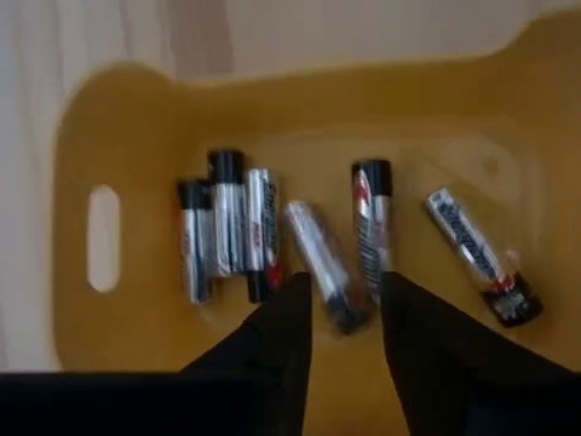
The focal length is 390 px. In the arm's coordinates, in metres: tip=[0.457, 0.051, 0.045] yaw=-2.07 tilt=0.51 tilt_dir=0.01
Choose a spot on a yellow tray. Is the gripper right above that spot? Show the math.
Yellow tray: at (98, 109)
Going straight down, the gripper lands at: (356, 284)
Error right in the picture: about -0.068 m
Error up in the picture: about 0.052 m
Picture right, in the arm's axes = (cos(yaw), sin(yaw)) = (cos(-2.07), sin(-2.07)) = (-0.479, -0.878)
Picture up, in the arm's axes = (-sin(yaw), cos(yaw)) = (0.878, -0.479)
Move = error right * picture right + error up * picture up = -0.068 * (-0.479, -0.878) + 0.052 * (0.878, -0.479) = (0.078, 0.035) m
Goal = tip + move = (0.457, 0.051) + (0.078, 0.035) = (0.535, 0.086) m
Length of the move = sqrt(0.078^2 + 0.035^2) = 0.085 m
Lined up (within 0.02 m)? 0.085 >= 0.02, so no
